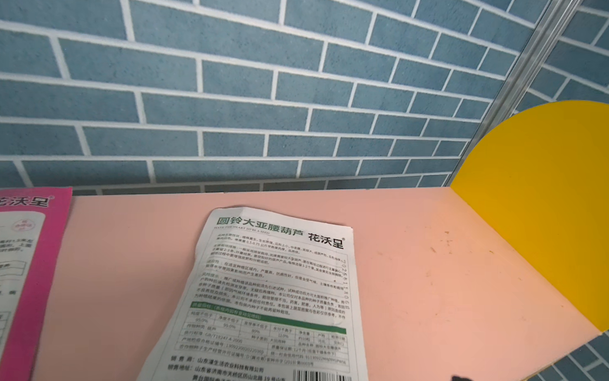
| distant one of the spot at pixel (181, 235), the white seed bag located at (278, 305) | the spot at pixel (181, 235) |
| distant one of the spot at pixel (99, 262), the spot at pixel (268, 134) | the spot at pixel (268, 134) |
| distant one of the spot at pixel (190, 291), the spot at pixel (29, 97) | the spot at pixel (29, 97) |
